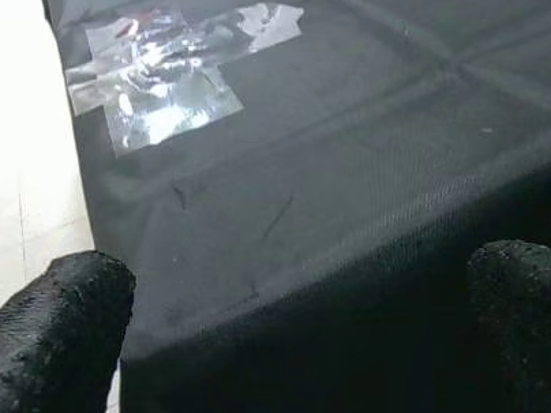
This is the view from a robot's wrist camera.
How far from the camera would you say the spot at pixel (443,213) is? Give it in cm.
Around 17.2 centimetres.
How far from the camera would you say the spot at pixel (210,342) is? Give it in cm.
Around 15.6 centimetres.
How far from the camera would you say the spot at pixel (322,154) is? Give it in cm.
Around 20.7 centimetres.
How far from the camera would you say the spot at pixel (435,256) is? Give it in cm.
Around 16.5 centimetres.
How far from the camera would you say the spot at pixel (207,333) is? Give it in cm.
Around 15.7 centimetres.
